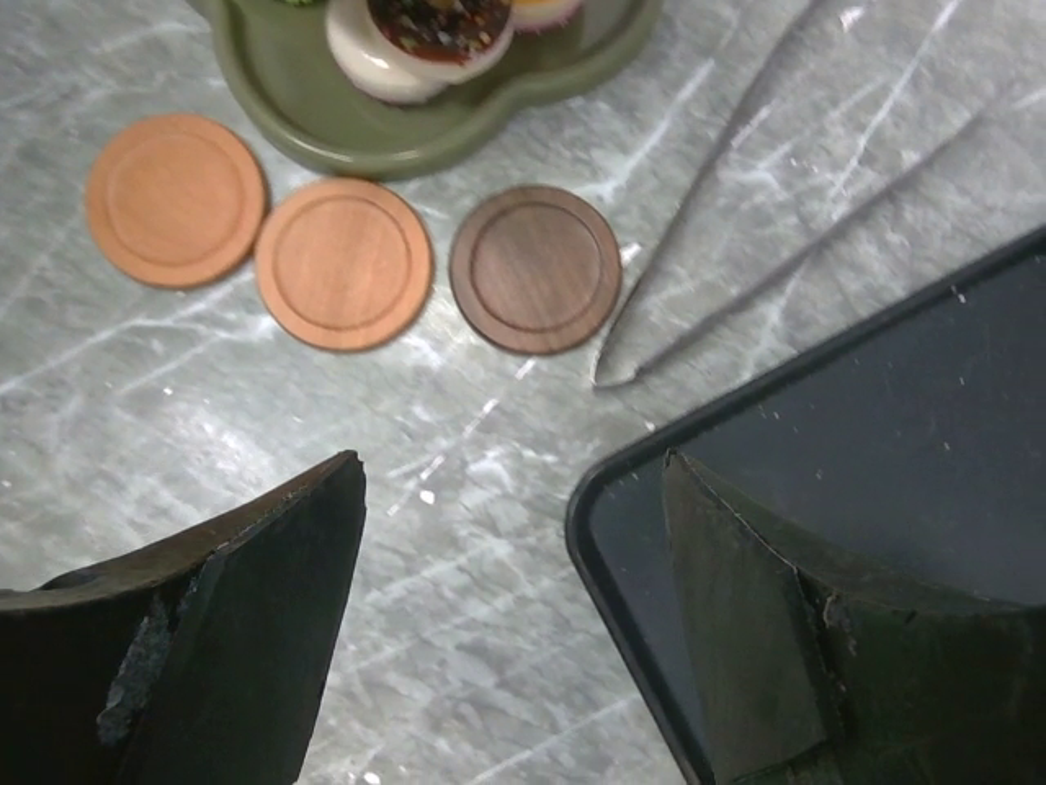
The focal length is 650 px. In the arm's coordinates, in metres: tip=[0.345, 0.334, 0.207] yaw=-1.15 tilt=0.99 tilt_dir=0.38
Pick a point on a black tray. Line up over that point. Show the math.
Black tray: at (894, 440)
Where the gripper would land: (508, 464)
Gap right in the image ≈ 0.210 m
Gap up in the image ≈ 0.012 m
Image right, in the arm's axes = (cos(yaw), sin(yaw)) = (cos(-1.15), sin(-1.15)) = (0.408, -0.913)
Image up, in the arm's axes = (-sin(yaw), cos(yaw)) = (0.913, 0.408)
Move = gap right × image right + gap up × image up = 0.210 × (0.408, -0.913) + 0.012 × (0.913, 0.408) = (0.097, -0.187) m
New position = tip + move = (0.345, 0.334) + (0.097, -0.187) = (0.442, 0.147) m
Length of the move = √(0.097² + (-0.187)²) = 0.211 m
Already lined up (within 0.02 m)? 0.211 ≥ 0.02, so no
